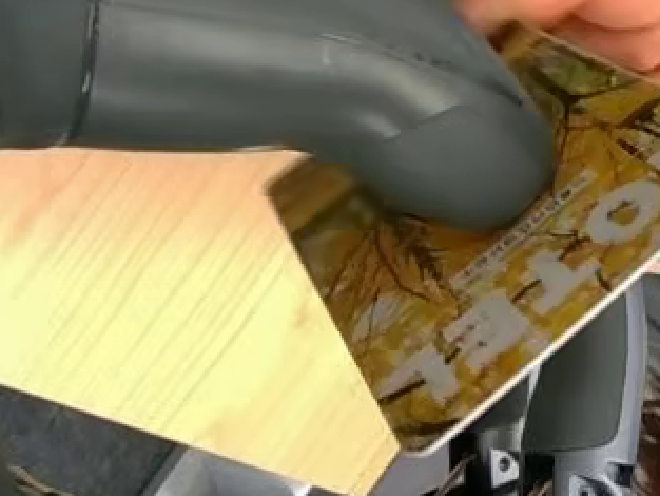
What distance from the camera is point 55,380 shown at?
0.488 meters

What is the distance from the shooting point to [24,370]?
1.567 feet

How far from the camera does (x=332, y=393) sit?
1.903 feet

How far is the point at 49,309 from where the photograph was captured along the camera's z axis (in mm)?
473

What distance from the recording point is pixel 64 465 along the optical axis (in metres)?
1.450

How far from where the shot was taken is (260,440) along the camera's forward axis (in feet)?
1.860
